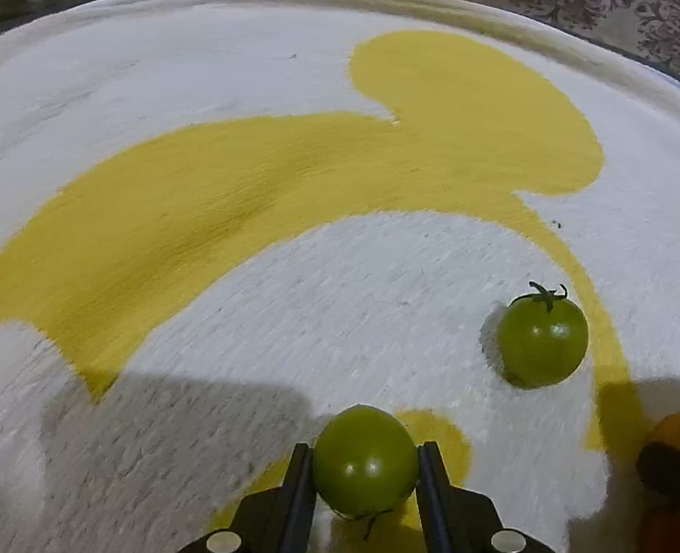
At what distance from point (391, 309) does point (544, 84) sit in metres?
0.205

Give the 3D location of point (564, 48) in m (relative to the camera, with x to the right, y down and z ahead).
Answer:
(0.158, -0.173, 0.273)

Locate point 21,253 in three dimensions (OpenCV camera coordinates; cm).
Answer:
(-12.9, -1.4, 15.1)

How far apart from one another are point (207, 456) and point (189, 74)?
0.604 feet

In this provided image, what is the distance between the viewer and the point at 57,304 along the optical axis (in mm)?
145

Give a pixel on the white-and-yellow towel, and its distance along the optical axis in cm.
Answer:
(296, 312), 16.2 cm

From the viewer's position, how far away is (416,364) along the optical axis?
0.527 feet

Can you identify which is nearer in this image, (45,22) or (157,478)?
(157,478)

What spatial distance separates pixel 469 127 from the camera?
8.72 inches

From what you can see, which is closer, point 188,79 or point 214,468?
point 214,468

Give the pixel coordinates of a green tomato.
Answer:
(366, 470)

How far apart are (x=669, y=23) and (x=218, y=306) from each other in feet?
1.600

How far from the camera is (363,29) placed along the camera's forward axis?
25.6cm

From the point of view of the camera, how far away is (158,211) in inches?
6.59

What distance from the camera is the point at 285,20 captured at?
248mm

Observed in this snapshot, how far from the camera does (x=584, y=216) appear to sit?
0.206 m

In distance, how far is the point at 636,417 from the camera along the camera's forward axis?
162mm

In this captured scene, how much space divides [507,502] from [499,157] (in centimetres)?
16.1

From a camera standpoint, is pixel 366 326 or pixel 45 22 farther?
pixel 45 22
